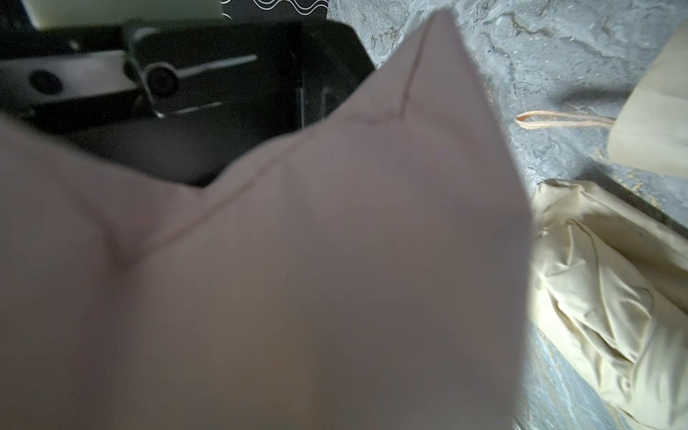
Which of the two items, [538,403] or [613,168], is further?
[538,403]

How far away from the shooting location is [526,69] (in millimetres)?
194

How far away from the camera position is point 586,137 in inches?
6.79

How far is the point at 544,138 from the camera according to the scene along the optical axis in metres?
0.193

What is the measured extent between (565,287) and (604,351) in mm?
35

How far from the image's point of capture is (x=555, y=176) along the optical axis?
192mm

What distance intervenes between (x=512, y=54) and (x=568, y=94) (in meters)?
0.054

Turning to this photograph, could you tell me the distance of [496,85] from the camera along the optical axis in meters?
0.215

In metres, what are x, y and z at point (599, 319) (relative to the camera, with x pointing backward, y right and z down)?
(-0.147, 0.147, 0.056)

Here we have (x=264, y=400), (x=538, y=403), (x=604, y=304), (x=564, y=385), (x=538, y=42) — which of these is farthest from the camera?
(x=538, y=403)

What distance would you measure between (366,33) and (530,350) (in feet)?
1.350

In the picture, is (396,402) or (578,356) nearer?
(396,402)

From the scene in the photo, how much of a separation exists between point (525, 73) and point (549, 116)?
0.125 feet

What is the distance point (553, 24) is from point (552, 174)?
99 mm

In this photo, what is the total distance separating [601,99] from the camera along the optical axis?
16.3 centimetres

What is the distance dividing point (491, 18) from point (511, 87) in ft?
0.195

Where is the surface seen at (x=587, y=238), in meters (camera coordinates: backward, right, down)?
(-0.159, 0.152, 0.014)

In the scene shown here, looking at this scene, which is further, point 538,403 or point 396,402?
point 538,403

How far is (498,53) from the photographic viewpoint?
0.210m

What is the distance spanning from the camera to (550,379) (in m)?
0.223

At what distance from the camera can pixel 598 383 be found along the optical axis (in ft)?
0.503

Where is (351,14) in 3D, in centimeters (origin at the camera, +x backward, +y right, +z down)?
(-37.6, 1.1, -29.6)

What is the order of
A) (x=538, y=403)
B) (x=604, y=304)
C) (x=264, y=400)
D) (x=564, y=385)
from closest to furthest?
(x=264, y=400), (x=604, y=304), (x=564, y=385), (x=538, y=403)
